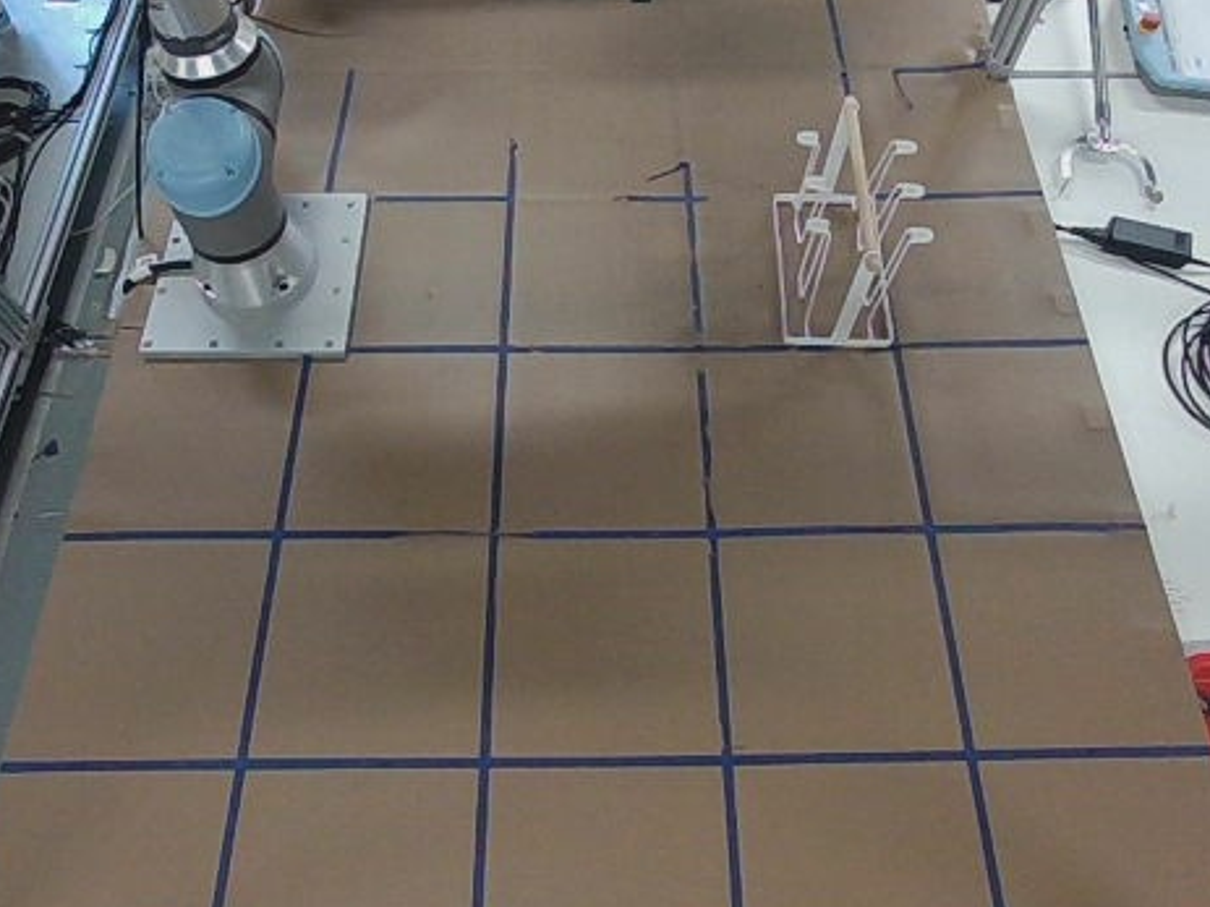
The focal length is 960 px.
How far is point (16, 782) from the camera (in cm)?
93.8
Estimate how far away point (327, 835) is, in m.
0.916
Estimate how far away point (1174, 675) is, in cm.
97.8
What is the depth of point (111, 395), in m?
1.154
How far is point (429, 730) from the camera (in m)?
0.960
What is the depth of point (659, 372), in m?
1.164
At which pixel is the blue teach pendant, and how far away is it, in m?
(1195, 30), 1.523 m
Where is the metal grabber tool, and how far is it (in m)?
(1104, 139), 1.433 m
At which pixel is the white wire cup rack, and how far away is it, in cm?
(842, 247), 123.4 cm
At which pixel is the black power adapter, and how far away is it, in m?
(1127, 233), 1.339 m
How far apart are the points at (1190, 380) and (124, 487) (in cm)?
131.0
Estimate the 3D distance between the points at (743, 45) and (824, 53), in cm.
12.1
